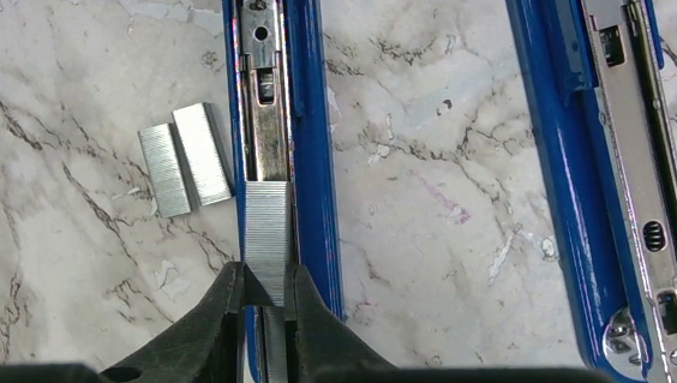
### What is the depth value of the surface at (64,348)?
About 7.9 inches.

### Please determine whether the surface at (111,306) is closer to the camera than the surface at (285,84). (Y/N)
N.

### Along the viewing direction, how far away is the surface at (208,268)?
About 7.6 inches.

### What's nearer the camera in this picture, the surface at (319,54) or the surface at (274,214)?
The surface at (274,214).

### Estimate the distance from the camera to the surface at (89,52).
About 7.3 inches.

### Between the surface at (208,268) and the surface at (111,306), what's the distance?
About 1.7 inches.

